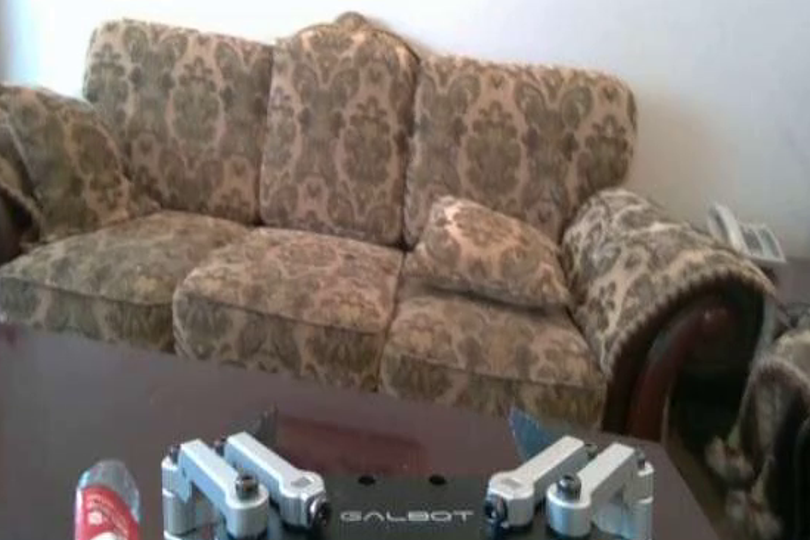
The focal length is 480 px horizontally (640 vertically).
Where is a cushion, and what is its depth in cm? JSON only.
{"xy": [297, 303], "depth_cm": 121.8}
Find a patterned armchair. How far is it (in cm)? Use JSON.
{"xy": [294, 160], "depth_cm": 176.8}
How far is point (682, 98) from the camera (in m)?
1.833
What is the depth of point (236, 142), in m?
1.802
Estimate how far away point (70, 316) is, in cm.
128.9
